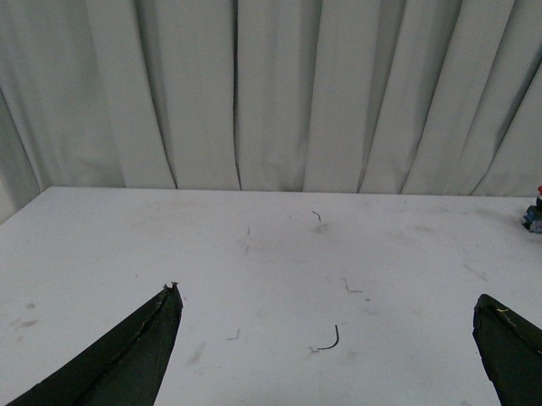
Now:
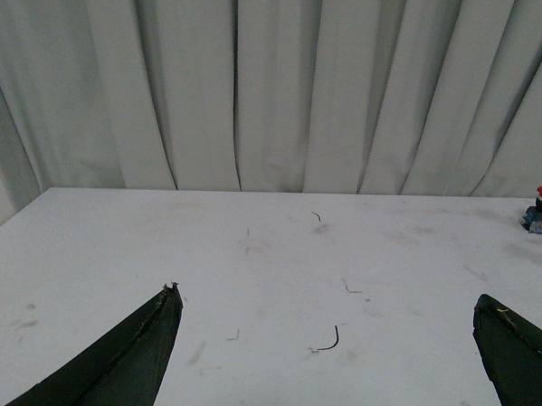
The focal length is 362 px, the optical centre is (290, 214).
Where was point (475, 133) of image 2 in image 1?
[475, 132]
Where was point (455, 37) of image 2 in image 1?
[456, 36]
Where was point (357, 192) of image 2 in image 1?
[358, 191]
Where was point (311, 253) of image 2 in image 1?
[311, 253]
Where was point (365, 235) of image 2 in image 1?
[365, 234]
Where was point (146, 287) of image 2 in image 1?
[146, 286]
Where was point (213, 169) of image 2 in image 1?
[213, 168]
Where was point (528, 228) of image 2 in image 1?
[529, 227]
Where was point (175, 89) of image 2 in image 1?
[175, 89]
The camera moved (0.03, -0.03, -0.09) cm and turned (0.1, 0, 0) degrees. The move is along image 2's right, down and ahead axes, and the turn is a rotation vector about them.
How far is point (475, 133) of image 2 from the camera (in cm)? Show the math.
Match in image 1: (475, 132)
Lens distortion: small
Corrected for the turn = (475, 132) rotated by (-0.1, 0, 0) degrees = (475, 133)
Disparity in x = 475 - 475 = 0 px, too small to triangulate
Depth: about 62.8 cm
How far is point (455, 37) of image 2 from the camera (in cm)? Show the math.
Match in image 1: (456, 36)
Lens distortion: small
Corrected for the turn = (456, 36) rotated by (-0.1, 0, 0) degrees = (456, 37)
Disparity in x = 456 - 455 = 1 px, too small to triangulate
Depth: about 53.3 cm
